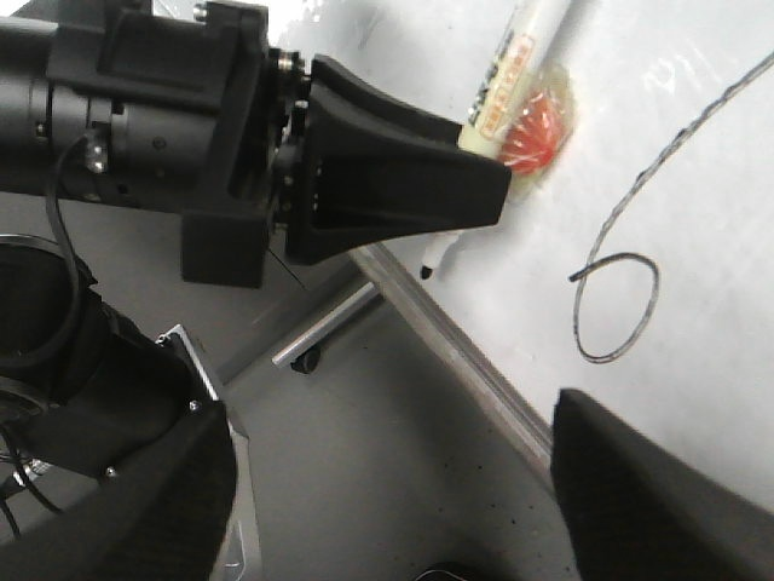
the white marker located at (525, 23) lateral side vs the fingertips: right
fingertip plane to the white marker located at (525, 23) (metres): 0.113
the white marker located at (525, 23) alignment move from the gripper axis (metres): right by 0.045 and up by 0.080
